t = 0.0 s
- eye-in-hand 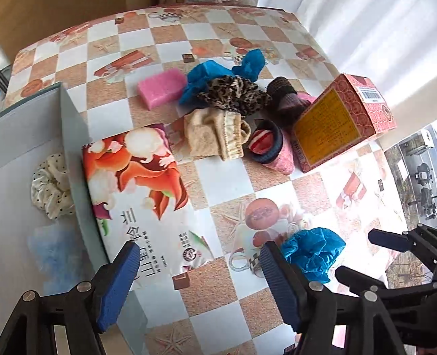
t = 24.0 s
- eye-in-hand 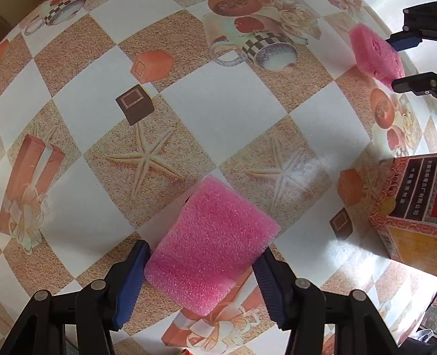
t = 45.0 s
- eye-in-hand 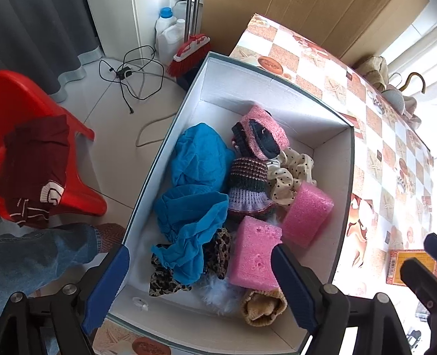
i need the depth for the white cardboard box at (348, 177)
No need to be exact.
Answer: About 0.21 m.
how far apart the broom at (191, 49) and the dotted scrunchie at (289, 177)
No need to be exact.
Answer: About 0.76 m.
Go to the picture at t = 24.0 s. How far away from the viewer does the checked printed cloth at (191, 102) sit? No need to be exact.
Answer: About 0.13 m.
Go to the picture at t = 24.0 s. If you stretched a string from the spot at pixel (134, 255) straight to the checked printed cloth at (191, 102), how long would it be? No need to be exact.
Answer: About 0.10 m.
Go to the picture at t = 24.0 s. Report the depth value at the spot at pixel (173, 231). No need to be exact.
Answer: About 0.10 m.
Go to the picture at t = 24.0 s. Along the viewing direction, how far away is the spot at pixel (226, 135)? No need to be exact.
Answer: About 0.13 m.
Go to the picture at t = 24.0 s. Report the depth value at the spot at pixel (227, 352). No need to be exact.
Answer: About 0.13 m.
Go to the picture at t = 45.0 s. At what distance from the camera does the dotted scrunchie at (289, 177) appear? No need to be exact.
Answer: About 0.26 m.
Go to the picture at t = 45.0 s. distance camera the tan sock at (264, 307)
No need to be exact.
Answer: About 0.18 m.
